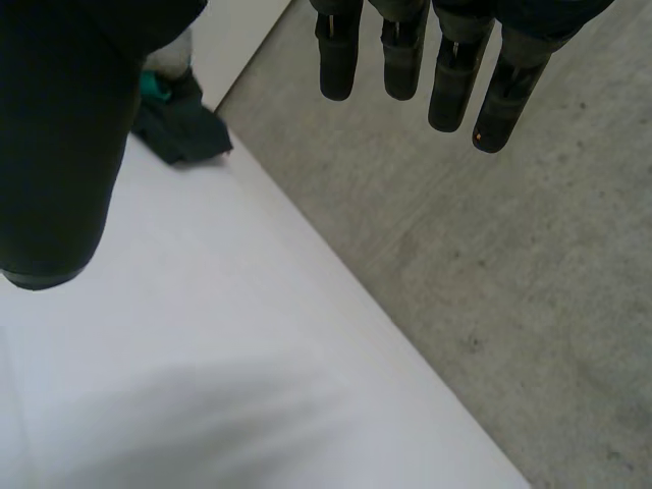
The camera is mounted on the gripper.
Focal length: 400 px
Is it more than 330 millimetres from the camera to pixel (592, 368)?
yes
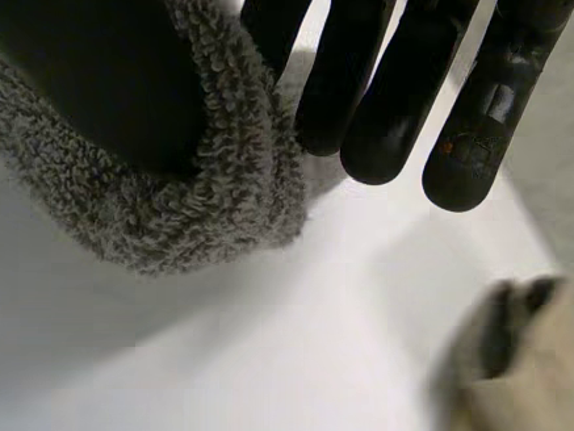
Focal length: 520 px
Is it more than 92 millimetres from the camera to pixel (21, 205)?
yes
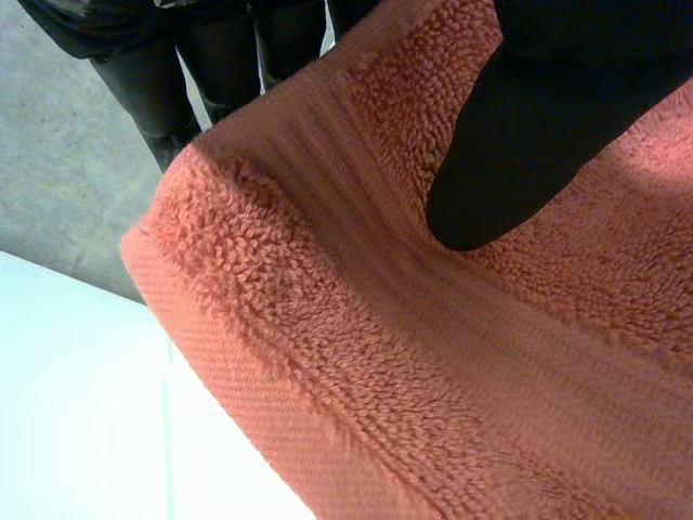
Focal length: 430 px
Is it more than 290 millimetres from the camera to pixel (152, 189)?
yes
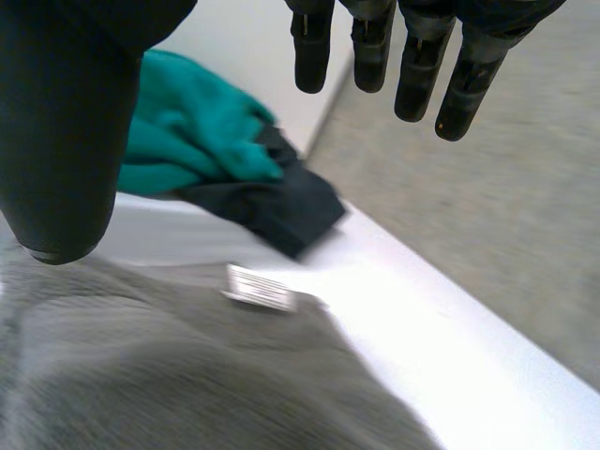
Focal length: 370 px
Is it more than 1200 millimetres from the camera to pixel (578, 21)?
no
